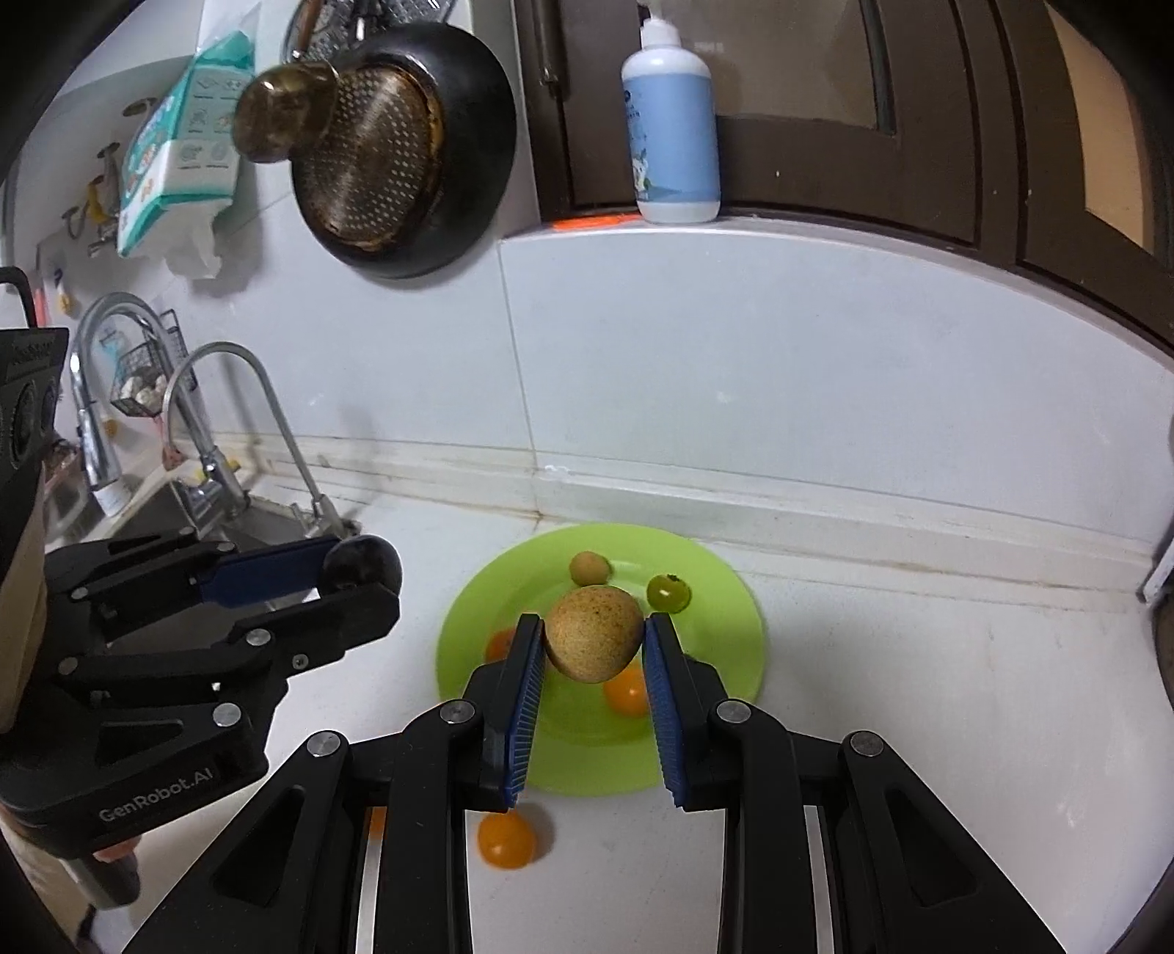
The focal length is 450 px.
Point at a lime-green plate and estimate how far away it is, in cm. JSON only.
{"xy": [588, 750], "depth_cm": 23.4}
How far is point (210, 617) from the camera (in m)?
0.359
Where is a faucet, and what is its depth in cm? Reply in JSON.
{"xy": [221, 492], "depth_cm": 49.1}
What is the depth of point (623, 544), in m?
0.357
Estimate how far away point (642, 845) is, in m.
0.192
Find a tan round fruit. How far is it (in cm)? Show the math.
Position in the image: (596, 624)
Opposite edges: (545, 634), (642, 634)
Size in the image = 642 − 545 = 97 px
Actual size ≈ 2.4 cm
Distance from the camera = focal length × actual size ÷ size in the image = 450 × 2.4 ÷ 97 = 11.1 cm
